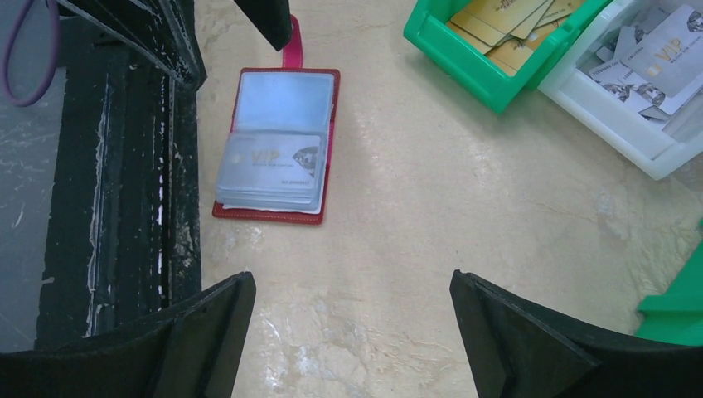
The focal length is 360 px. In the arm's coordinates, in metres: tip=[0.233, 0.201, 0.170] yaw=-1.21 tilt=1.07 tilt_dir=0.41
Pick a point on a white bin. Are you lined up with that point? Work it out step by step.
White bin: at (657, 149)
Spot straight below the gripper: (372, 283)
Error right in the image ≈ 0.222 m
Error up in the image ≈ 0.097 m
Image right, in the arm's axes = (cos(yaw), sin(yaw)) = (cos(-1.21), sin(-1.21)) = (0.353, -0.936)
Image up, in the arm's axes = (-sin(yaw), cos(yaw)) = (0.936, 0.353)
Move = error right × image right + error up × image up = 0.222 × (0.353, -0.936) + 0.097 × (0.936, 0.353) = (0.169, -0.174) m
Target = tip + move = (0.233, 0.201) + (0.169, -0.174) = (0.402, 0.027) m
Distance to move = √(0.169² + (-0.174)²) = 0.243 m
Lined up (within 0.02 m)? 0.243 ≥ 0.02, so no
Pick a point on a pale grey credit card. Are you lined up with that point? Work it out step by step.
Pale grey credit card: at (665, 58)
Spot straight below the gripper: (372, 283)
Error right in the image ≈ 0.263 m
Error up in the image ≈ 0.192 m
Image right, in the arm's axes = (cos(yaw), sin(yaw)) = (cos(-1.21), sin(-1.21)) = (0.353, -0.936)
Image up, in the arm's axes = (-sin(yaw), cos(yaw)) = (0.936, 0.353)
Move = error right × image right + error up × image up = 0.263 × (0.353, -0.936) + 0.192 × (0.936, 0.353) = (0.273, -0.178) m
Target = tip + move = (0.233, 0.201) + (0.273, -0.178) = (0.506, 0.023) m
Distance to move = √(0.273² + (-0.178)²) = 0.326 m
Lined up (within 0.02 m)? 0.326 ≥ 0.02, so no
